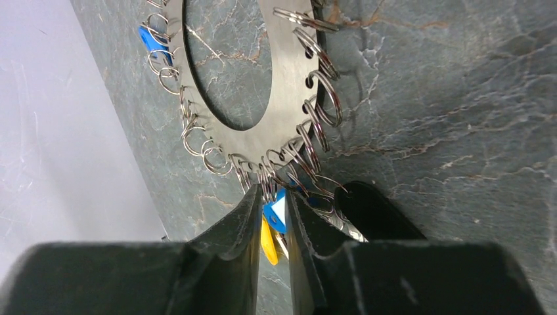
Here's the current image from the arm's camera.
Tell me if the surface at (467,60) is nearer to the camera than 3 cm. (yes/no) No.
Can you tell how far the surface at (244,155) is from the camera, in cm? ~17.9 cm.
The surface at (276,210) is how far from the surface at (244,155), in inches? ~1.6 in.
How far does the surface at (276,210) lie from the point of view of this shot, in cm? ~16.3 cm.
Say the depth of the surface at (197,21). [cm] ~16.7 cm.
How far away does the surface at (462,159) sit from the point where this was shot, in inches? ~3.3 in.
